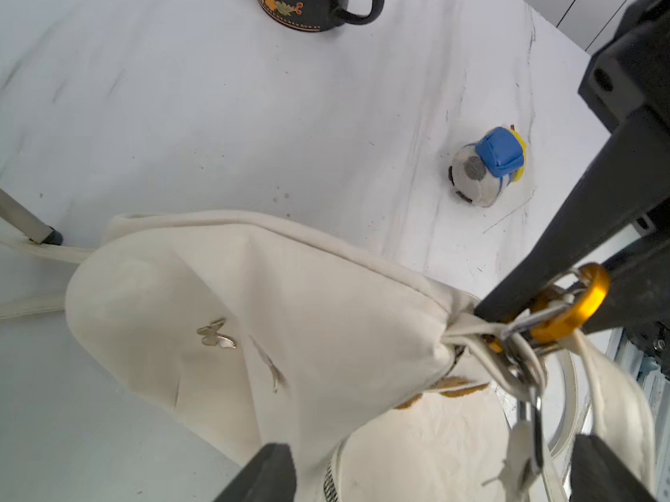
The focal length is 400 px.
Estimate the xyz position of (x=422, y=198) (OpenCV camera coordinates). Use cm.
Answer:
(9.1, -5.0, 39.7)

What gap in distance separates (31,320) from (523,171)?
447mm

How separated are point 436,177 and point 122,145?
281 mm

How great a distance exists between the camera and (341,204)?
38.2 cm

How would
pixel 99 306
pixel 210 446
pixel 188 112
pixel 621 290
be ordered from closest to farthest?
pixel 621 290 → pixel 99 306 → pixel 210 446 → pixel 188 112

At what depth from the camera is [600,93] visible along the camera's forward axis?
10.8 cm

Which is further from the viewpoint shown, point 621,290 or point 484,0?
point 484,0

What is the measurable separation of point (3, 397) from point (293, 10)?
372 mm

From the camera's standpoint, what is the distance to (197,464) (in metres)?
0.304

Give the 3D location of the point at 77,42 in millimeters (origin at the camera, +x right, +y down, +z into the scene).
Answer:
(-218, -172, 397)

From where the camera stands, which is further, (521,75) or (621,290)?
(521,75)

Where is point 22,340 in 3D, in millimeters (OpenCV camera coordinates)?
(-199, 54, 318)

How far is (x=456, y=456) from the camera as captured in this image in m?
0.315

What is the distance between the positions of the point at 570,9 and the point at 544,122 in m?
0.226

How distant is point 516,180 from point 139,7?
1.354ft

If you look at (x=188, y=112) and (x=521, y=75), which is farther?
(x=521, y=75)

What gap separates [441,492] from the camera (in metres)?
0.307

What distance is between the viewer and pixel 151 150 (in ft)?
1.226

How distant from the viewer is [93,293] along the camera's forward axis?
22.3cm

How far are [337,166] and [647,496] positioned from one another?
1.162ft

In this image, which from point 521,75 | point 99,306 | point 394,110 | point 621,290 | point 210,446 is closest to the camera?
point 621,290

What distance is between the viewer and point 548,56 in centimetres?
49.9

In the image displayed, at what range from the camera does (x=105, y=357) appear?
0.258 metres
